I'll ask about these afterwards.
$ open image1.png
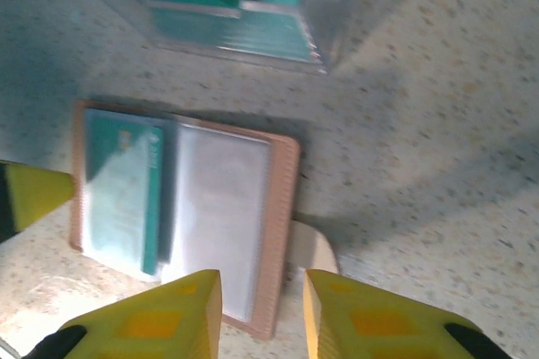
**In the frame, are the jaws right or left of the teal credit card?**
right

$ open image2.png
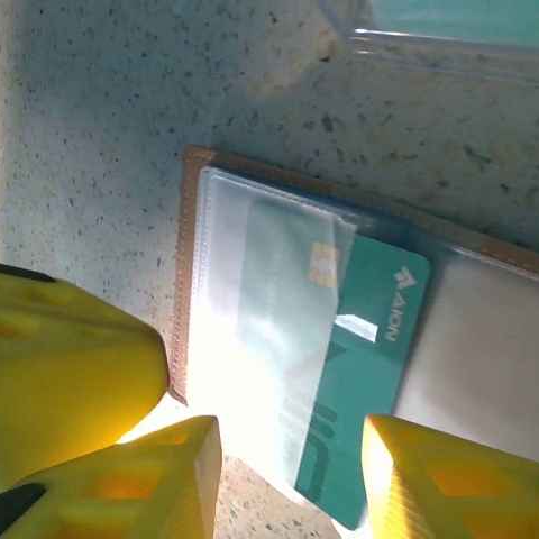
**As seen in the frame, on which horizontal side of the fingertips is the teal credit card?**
right

